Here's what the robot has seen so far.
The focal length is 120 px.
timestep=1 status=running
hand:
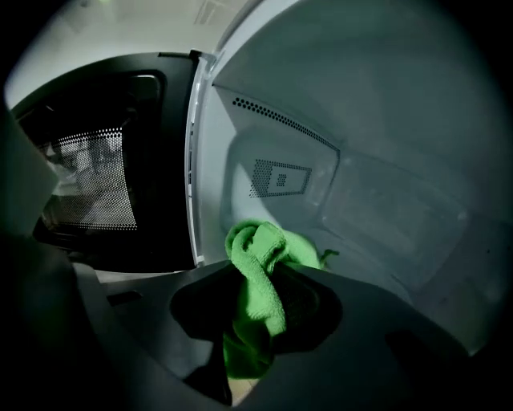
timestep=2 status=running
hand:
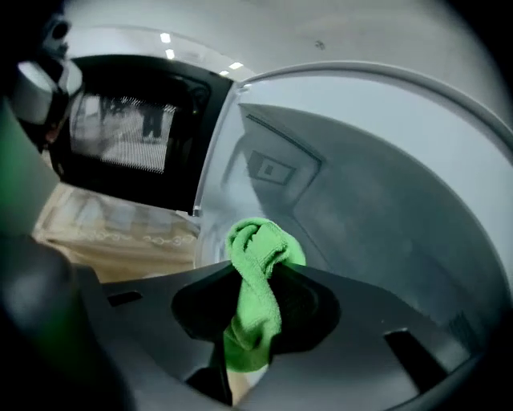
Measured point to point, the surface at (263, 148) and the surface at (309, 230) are 0.235m apart.
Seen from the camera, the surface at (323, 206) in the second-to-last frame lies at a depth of 0.262m.
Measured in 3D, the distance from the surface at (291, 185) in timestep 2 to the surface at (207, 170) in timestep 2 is 0.217m.
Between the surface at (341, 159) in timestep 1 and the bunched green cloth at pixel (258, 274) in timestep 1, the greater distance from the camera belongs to the surface at (341, 159) in timestep 1.
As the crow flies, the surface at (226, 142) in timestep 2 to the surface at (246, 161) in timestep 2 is 0.055m.
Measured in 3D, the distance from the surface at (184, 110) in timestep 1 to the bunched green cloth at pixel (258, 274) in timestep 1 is 0.137m.
